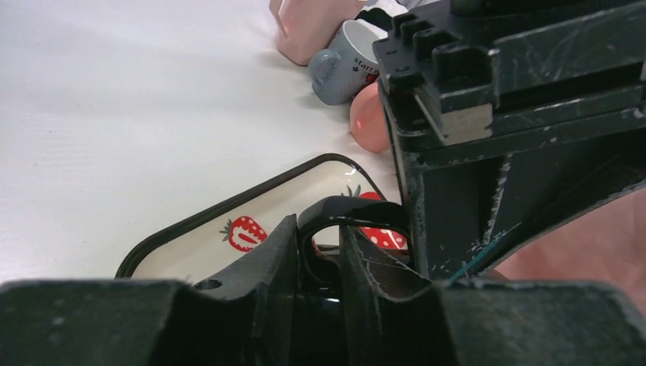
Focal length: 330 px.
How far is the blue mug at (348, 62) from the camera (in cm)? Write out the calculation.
Physical size ≈ 10.0 cm
Edges: (318, 97), (374, 33)
Size in the image = √((374 − 318)² + (97 − 33)²) = 85 px
Depth = focal length × physical size ÷ size in the image = 330 × 10.0 ÷ 85 = 38.8 cm
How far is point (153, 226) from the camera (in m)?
0.235
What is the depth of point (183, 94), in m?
0.308
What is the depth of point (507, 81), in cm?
6.1
